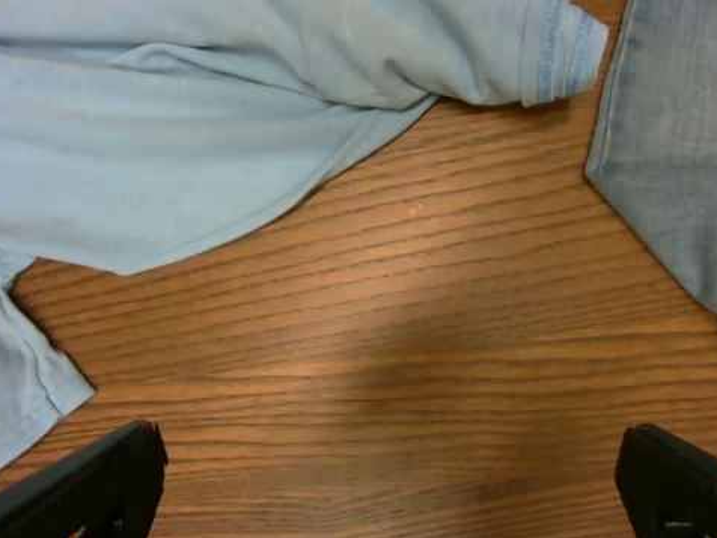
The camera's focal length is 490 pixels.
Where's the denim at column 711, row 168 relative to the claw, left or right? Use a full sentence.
The denim at column 711, row 168 is positioned to the gripper's right.
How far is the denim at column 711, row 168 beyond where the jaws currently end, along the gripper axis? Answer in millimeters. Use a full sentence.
Along the tool axis, the denim at column 711, row 168 sits beyond the tool tip by 186 millimeters.
